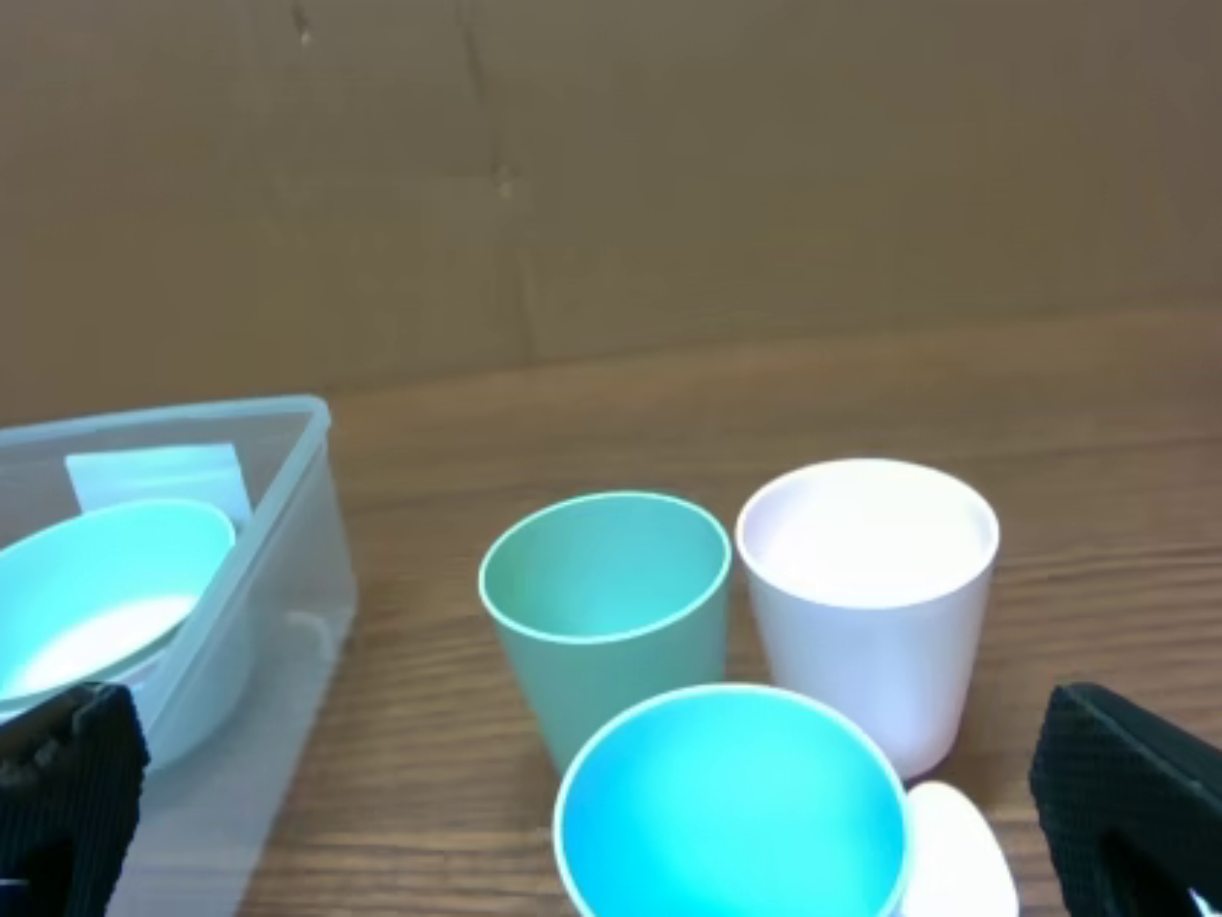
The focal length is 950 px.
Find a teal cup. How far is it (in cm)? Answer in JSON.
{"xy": [605, 570], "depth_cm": 33.1}
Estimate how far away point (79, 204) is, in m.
0.616
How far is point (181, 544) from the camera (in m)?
0.406
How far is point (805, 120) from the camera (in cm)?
55.2
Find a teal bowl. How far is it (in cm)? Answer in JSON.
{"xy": [730, 819], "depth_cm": 24.2}
